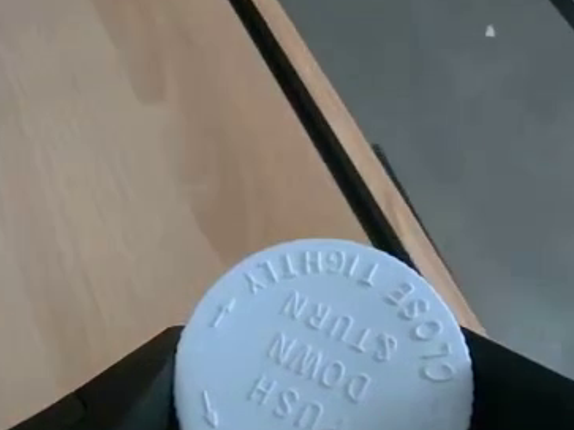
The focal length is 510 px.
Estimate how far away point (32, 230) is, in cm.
23.2
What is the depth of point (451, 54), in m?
1.287
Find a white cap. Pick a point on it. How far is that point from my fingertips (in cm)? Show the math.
Where the fingertips would meet: at (318, 345), depth ≈ 10.9 cm
White cap: at (323, 381), depth ≈ 8.4 cm
Ahead = object depth − fingertip depth = 8.4 − 10.9 = -2.5 cm
Right of the fingertips ≈ -0.2 cm
Down from the fingertips ≈ 0.2 cm
Straight-line distance = √(ahead² + right² + down²) = √((-2.5)² + (-0.2)² + 0.2²) = 2.5 cm
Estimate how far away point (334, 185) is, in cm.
24.7
